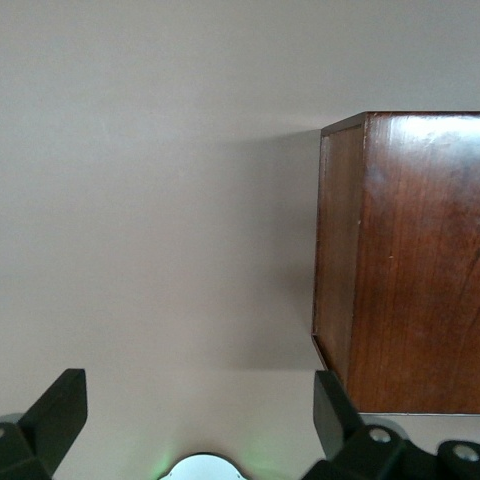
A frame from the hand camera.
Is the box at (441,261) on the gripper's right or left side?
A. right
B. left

A

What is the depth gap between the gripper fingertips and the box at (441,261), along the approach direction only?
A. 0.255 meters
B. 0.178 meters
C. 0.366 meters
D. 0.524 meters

A

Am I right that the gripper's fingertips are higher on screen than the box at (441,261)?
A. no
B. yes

A

